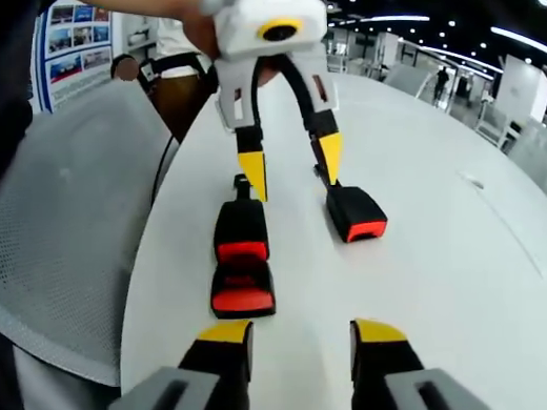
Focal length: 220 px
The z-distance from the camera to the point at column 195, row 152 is 38.6 centimeters.
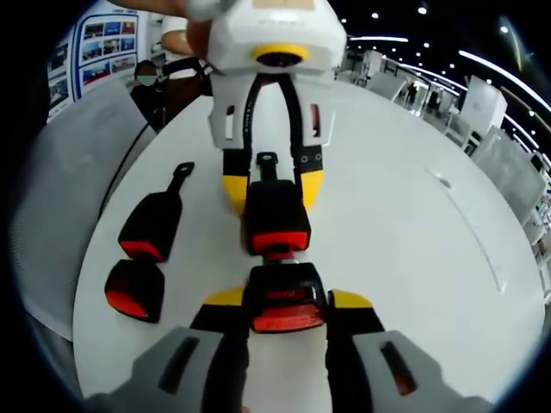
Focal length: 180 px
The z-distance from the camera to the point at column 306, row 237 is 13.9 centimeters.
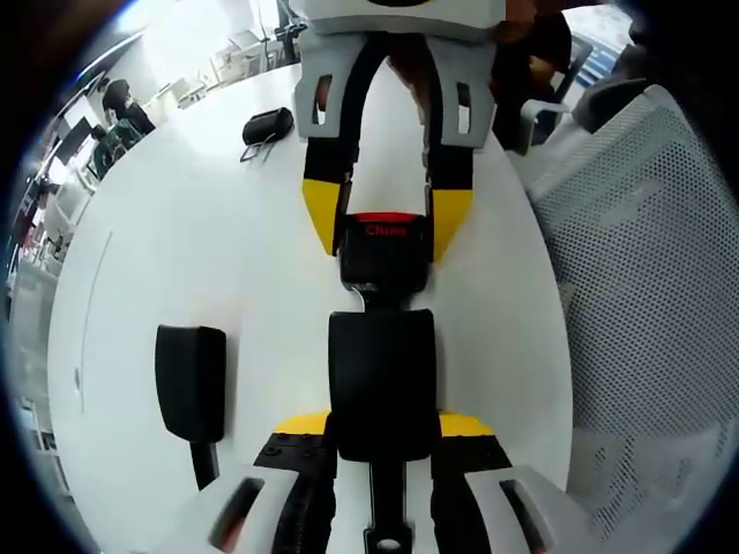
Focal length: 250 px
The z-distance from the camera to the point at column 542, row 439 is 10.9 centimeters.
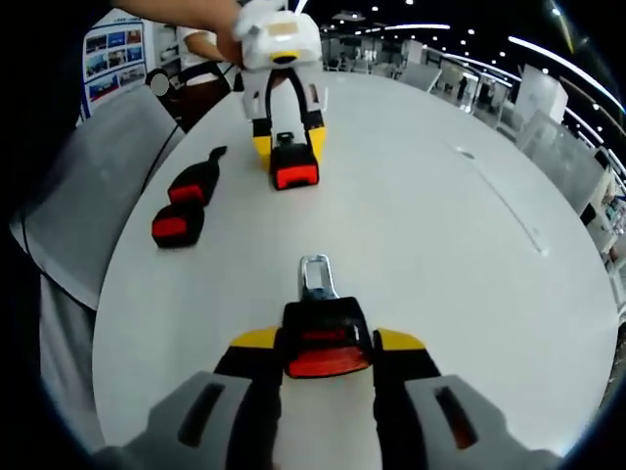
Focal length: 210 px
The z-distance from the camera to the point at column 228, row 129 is 36.1 centimeters.
